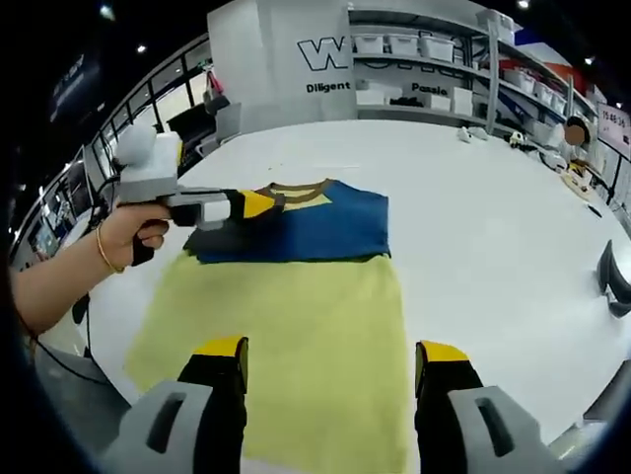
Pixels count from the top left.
1. Looking at this photo, would you say the white table seen at (493,227) is nearer to the camera than the shirt seen at (297,296)?
1: Yes
2: No
2
2. how much further is the spot at pixel (278,103) than the spot at pixel (191,314) from the cam
1: 108.5 centimeters
2: 191.7 centimeters
3: 338.6 centimeters
4: 598.3 centimeters
2
3. How far from the camera would you say the spot at pixel (363,324) is?
1: 19.8 centimeters
2: 11.4 centimeters
3: 6.6 centimeters
1
4. Check whether the spot at pixel (204,253) lies at a greater depth than the spot at pixel (412,304).
1: No
2: Yes
2
5. How far does the camera sit from the spot at pixel (284,84)?
1: 1166.9 centimeters
2: 355.5 centimeters
3: 196.2 centimeters
4: 644.1 centimeters
3
6. Depth of the spot at pixel (364,139) from the viewer?
1: 37.7 centimeters
2: 62.1 centimeters
2
